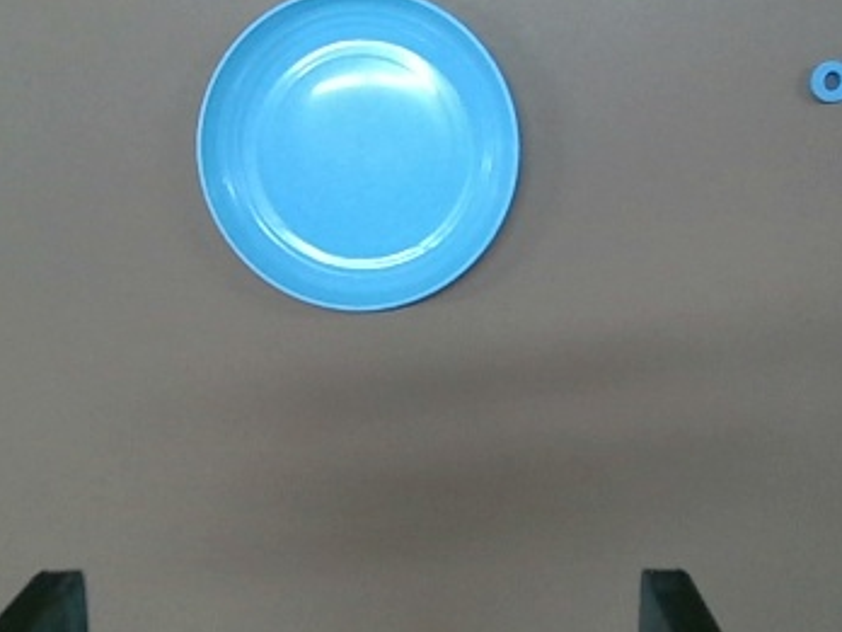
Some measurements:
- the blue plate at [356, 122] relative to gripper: left by 1 inch, up by 4 inches and forward by 17 inches
